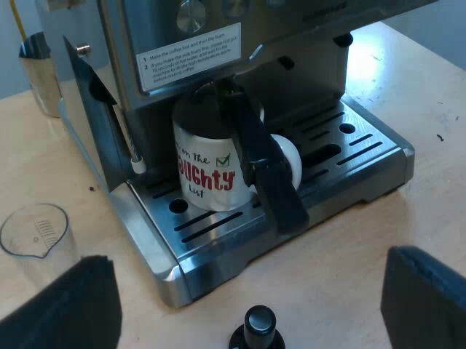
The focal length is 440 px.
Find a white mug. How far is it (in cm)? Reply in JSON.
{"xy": [208, 175], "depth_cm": 38.6}
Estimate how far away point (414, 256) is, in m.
0.11
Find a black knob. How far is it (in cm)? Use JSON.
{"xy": [258, 327], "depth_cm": 33.7}
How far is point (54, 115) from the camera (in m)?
0.60
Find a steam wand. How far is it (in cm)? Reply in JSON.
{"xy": [127, 137], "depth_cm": 39.5}
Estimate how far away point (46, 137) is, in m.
0.58
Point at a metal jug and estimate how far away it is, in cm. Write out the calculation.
Position in the image: (41, 72)
Edges: (29, 35), (52, 117)
Apparent size = √((52 - 29)² + (117 - 35)²) = 85 px
Real size ≈ 10.5 cm
Distance = focal length × real size / apparent size = 440 × 10.5 / 85 = 54.4 cm
